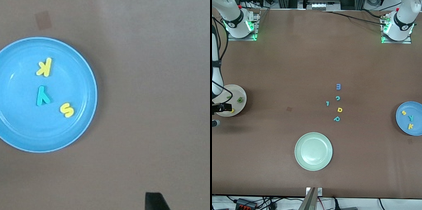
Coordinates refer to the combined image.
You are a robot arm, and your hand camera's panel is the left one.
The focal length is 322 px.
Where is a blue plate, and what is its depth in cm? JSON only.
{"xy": [3, 117], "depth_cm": 56.2}
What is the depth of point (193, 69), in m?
0.562
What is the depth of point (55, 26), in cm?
55.9
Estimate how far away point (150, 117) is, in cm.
57.0
